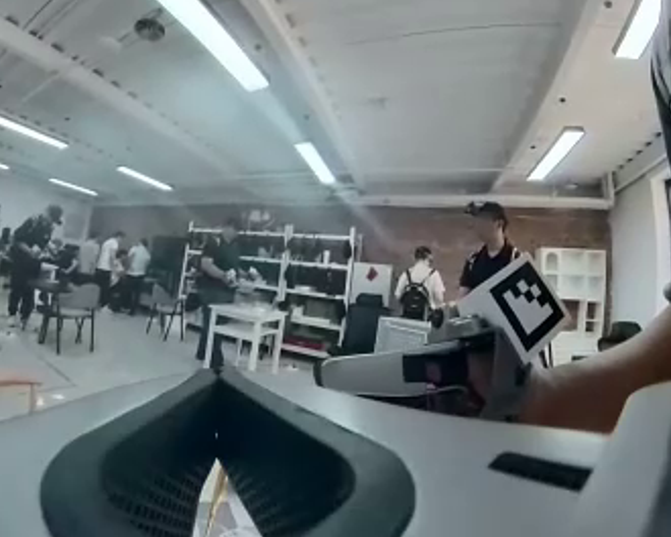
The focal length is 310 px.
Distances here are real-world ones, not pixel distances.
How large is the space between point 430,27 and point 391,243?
3081 millimetres

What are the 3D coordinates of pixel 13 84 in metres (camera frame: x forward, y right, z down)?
(1.727, -3.437, -2.043)

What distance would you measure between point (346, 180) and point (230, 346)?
9.770 feet

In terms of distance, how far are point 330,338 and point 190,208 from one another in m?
2.876

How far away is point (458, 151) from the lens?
388.2 cm

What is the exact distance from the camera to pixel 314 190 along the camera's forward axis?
4.716 metres

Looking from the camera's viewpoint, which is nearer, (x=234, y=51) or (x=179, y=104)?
(x=234, y=51)

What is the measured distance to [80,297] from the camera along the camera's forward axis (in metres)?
2.391

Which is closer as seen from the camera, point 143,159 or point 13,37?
point 13,37

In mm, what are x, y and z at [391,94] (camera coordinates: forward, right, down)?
(2710, 610, -1562)

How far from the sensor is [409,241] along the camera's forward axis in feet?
15.349

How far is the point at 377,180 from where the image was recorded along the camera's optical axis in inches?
189.20

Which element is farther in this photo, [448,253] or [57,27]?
[448,253]

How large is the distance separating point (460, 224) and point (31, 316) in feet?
19.513

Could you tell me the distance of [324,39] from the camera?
77.28 inches

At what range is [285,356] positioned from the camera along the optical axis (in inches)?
174.23

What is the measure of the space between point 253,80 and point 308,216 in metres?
2.920

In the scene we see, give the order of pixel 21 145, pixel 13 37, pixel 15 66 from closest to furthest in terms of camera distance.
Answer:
1. pixel 13 37
2. pixel 15 66
3. pixel 21 145

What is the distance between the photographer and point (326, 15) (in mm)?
1722

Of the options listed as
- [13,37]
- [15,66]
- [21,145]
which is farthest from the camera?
[21,145]

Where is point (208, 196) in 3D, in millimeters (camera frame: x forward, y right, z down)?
(4387, -1920, -1110)

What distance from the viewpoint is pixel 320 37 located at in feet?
6.349

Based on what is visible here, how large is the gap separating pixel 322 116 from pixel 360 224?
2.158 metres
